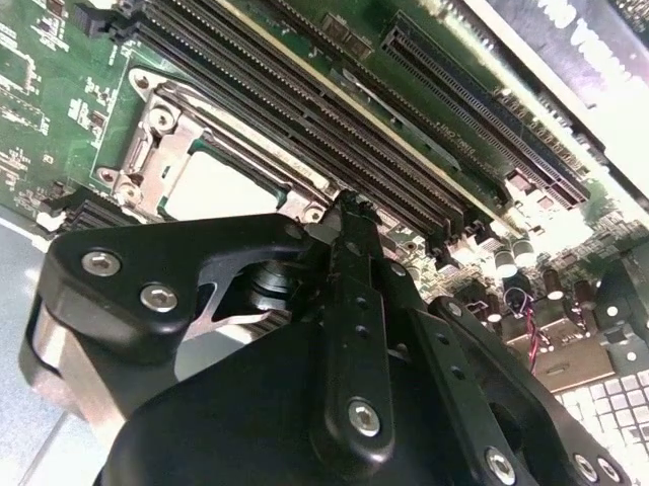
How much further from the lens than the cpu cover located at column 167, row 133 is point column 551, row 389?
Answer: 25 mm
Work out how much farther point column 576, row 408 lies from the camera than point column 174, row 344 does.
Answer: 96 mm
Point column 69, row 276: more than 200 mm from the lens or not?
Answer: No
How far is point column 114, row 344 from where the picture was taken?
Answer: 67 mm
